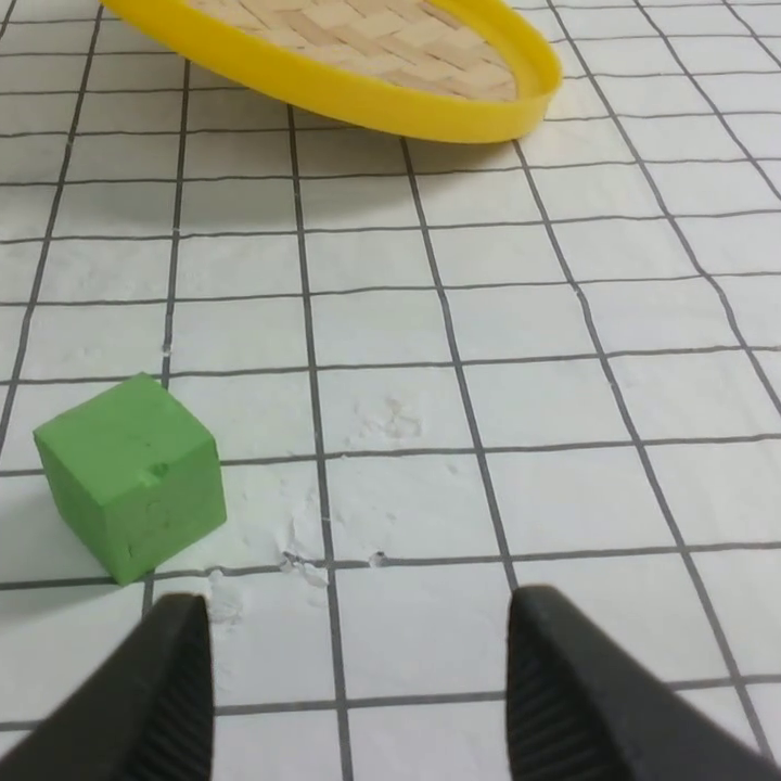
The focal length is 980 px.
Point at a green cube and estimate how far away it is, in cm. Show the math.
Location: (126, 448)
Edge pixels: (88, 400), (183, 548)
Size in pixels = sqrt((183 - 88)^2 + (548 - 400)^2) = 176 px
Actual size ≈ 4.6 cm
Depth = focal length * actual size / size in pixels = 980 * 4.6 / 176 = 25.6 cm
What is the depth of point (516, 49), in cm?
45.9
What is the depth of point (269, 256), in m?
0.361
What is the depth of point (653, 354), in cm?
31.9
